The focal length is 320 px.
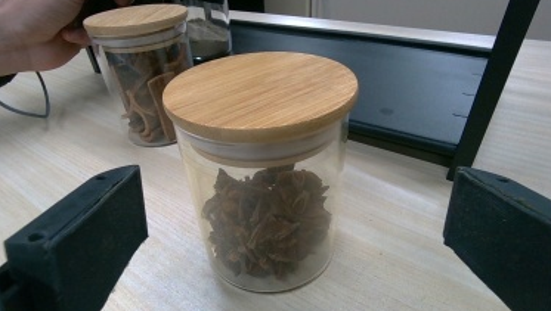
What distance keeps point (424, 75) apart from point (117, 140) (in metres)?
0.27

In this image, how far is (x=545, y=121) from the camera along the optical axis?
9.63 inches

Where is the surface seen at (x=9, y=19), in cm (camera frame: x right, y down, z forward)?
(-20.7, -10.6, 24.0)

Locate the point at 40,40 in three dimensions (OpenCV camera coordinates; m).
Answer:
(-0.194, -0.095, 0.256)

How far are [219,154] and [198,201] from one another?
0.03 m

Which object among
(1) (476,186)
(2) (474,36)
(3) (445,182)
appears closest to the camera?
(1) (476,186)

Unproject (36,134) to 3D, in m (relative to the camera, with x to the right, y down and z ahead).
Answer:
(-0.200, -0.017, 0.260)

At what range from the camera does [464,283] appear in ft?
0.46

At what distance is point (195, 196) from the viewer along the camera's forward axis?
124 mm

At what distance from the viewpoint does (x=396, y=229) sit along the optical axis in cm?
16.7

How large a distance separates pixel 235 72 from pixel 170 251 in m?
0.10

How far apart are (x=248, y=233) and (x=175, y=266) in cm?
5.7

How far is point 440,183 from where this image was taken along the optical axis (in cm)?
19.3

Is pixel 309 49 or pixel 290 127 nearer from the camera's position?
pixel 290 127

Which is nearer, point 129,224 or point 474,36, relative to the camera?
point 129,224

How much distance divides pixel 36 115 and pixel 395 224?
0.30 m

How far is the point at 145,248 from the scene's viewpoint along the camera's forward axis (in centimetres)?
16.2

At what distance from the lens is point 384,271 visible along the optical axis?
147mm

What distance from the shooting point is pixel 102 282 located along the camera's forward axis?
0.236ft

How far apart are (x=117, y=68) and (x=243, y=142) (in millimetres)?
157

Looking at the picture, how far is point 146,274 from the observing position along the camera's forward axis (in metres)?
0.15

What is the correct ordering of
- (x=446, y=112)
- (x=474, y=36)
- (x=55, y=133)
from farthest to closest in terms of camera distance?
(x=474, y=36), (x=55, y=133), (x=446, y=112)

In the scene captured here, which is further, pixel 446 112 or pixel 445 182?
pixel 446 112
